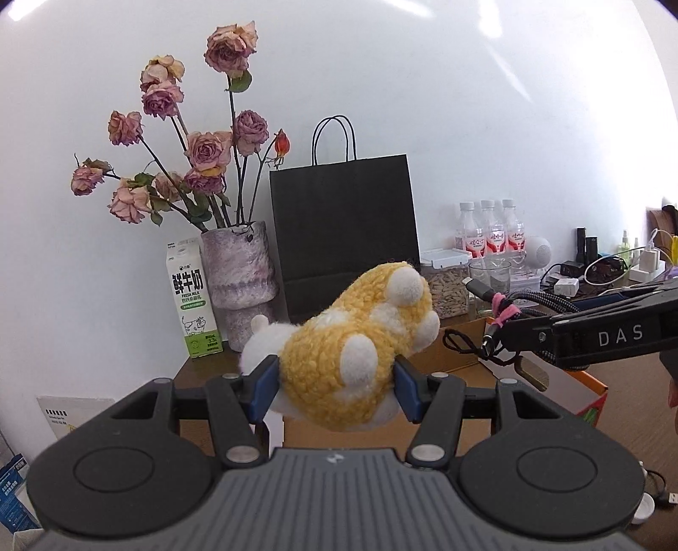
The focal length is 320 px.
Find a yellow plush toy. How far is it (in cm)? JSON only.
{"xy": [335, 360], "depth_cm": 12.5}
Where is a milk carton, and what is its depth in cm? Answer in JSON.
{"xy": [184, 265], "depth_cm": 55.3}
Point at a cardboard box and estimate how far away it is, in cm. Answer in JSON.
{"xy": [582, 395], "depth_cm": 22.0}
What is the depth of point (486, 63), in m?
0.599
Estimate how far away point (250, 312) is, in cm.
57.1
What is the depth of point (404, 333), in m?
0.150
